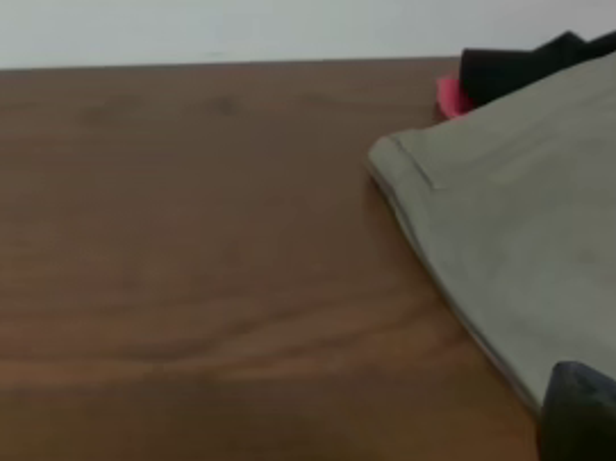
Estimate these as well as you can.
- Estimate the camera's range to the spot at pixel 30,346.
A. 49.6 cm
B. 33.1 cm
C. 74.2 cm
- B.
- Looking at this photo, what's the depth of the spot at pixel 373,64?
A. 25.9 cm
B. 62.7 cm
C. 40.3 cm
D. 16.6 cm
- B.
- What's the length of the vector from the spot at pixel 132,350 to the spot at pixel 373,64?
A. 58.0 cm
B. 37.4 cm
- B.
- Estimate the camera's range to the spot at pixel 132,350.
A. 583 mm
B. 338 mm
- B.
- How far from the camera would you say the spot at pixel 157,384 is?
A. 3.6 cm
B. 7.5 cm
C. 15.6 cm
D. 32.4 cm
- D.
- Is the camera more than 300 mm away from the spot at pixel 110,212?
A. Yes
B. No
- A.
